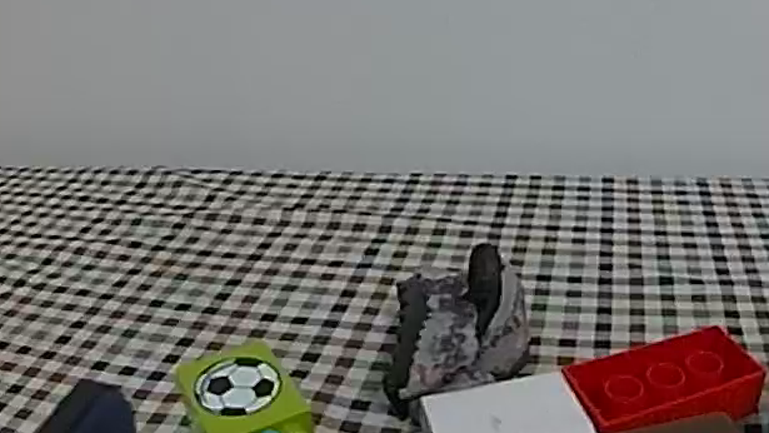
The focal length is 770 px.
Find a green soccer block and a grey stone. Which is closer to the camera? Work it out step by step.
Green soccer block: at (238, 401), depth ≈ 22.1 cm
Grey stone: at (467, 329), depth ≈ 25.9 cm
Comparison: 22.1 < 25.9
Closer to the camera: green soccer block
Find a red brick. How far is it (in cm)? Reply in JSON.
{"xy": [667, 379], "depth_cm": 23.8}
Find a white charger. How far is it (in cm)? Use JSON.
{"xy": [504, 419], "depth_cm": 22.3}
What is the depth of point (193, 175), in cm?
47.5
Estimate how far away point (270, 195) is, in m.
0.45
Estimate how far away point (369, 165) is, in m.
0.48
